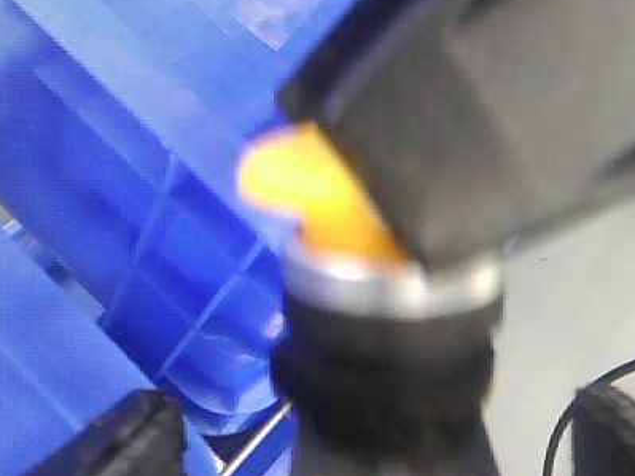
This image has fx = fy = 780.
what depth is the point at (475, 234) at ~8.8 cm.
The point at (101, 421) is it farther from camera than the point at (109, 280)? No.
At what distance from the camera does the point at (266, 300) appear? ~20.5 cm.
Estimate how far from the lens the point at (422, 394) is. ~11.2 cm.
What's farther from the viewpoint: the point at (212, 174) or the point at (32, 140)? The point at (32, 140).
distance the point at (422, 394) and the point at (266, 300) ~9.8 cm.
